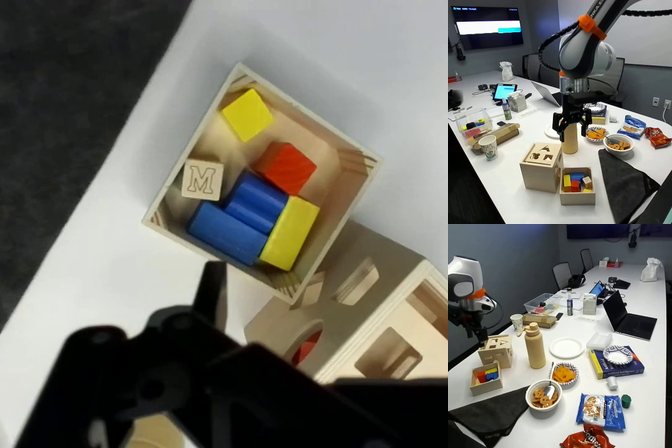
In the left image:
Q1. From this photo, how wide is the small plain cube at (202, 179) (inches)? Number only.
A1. 1.2

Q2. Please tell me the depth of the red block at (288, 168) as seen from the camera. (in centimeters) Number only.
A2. 33.6

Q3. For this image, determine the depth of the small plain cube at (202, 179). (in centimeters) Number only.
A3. 35.5

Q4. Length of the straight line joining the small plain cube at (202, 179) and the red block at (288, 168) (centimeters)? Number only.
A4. 6.9

